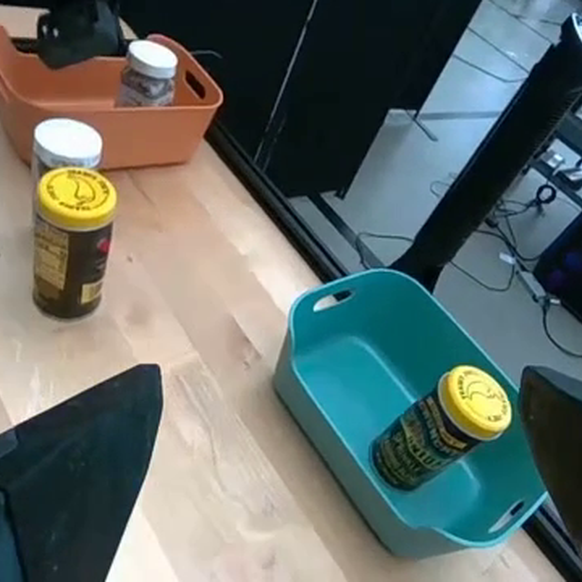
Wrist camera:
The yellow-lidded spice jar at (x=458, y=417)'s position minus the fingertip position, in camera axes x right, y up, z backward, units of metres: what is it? (0.094, -0.059, -0.218)
